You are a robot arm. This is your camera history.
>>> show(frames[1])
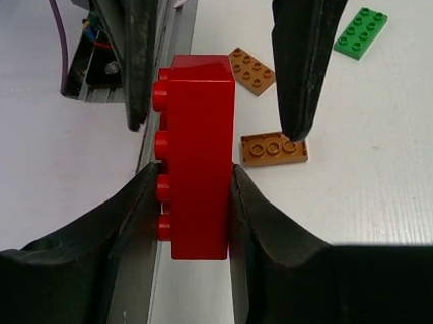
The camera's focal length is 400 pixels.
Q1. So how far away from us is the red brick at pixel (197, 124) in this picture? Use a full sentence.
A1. The distance between the lens and the red brick at pixel (197, 124) is 116 millimeters.

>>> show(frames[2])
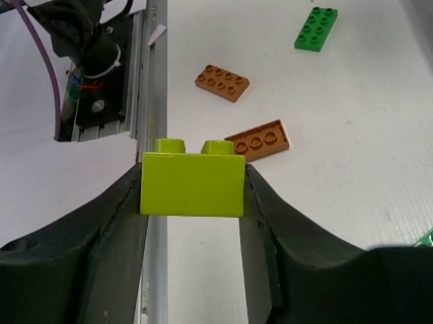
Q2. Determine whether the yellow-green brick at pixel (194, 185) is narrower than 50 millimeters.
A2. yep

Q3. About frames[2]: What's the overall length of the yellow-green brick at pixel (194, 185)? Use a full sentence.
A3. The real-world length of the yellow-green brick at pixel (194, 185) comes to approximately 32 millimeters.

